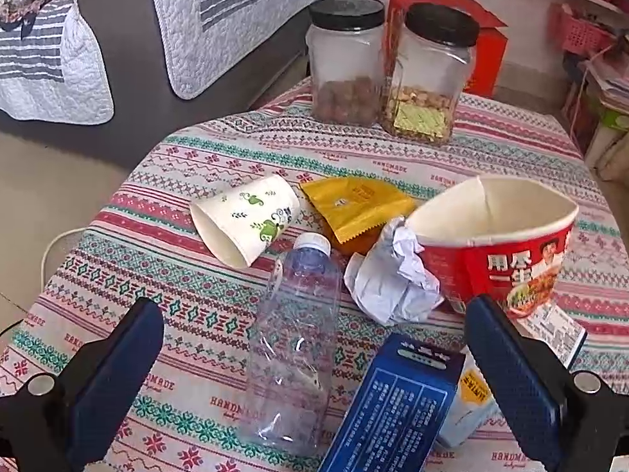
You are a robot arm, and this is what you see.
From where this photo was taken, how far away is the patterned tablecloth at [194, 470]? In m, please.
Maybe 0.216 metres.
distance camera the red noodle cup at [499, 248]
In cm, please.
Roughly 25.1 centimetres from the viewpoint.
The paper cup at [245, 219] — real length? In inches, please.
About 4.0 inches, I think.
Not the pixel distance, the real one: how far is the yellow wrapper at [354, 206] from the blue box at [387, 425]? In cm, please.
Around 20.1 centimetres.
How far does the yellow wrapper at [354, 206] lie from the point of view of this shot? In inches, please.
The depth is 14.1 inches.
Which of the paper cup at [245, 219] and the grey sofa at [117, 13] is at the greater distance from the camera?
It would be the grey sofa.
